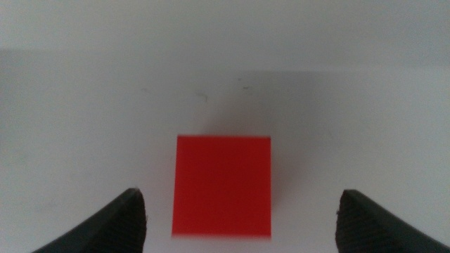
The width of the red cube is 4.8cm.
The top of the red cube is 4.9cm above the tabletop.
